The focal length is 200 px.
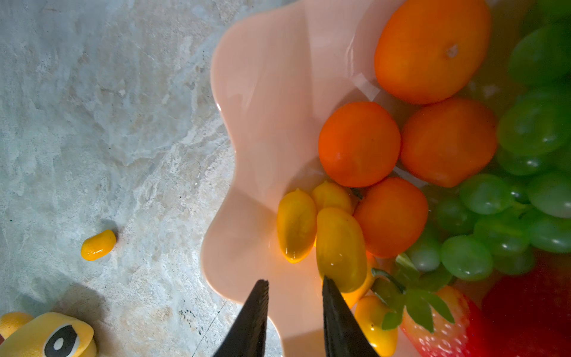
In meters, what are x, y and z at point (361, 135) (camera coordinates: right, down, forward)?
(0.033, -0.018, 0.098)

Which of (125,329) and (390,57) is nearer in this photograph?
(390,57)

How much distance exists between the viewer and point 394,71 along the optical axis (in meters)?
0.089

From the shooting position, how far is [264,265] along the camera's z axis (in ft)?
0.389

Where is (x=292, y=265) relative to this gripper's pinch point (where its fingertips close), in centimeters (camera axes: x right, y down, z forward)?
(0.0, 0.2, 3.2)

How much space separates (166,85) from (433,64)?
199 mm

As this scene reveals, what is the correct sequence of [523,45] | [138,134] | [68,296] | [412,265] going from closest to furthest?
[523,45] < [412,265] < [138,134] < [68,296]

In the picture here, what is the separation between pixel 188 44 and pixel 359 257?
0.642 ft

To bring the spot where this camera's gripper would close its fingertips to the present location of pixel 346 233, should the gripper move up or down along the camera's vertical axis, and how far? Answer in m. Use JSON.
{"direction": "up", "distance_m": 0.025}

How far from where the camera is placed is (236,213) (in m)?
0.111

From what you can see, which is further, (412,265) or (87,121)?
(87,121)

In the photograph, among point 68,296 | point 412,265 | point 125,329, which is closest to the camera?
point 412,265

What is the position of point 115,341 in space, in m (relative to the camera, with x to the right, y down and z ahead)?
(-0.225, 0.195, 0.253)

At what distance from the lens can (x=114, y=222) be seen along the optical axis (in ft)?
0.734

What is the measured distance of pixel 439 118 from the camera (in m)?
0.092

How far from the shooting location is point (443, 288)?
0.321ft

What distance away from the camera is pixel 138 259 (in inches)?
8.68

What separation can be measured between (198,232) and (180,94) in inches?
4.65

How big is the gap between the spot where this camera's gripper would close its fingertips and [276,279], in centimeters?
3.0

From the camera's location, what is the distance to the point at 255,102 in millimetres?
99

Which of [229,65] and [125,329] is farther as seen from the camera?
[125,329]

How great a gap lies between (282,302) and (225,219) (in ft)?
0.193

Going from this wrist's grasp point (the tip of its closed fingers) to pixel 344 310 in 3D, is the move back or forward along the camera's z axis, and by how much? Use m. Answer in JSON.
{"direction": "back", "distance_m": 0.018}

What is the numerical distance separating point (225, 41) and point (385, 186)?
0.321 ft

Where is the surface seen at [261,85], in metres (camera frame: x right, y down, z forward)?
(-0.015, -0.041, 0.097)

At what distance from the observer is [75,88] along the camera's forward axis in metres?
0.213

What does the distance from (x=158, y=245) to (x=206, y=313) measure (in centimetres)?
8.2
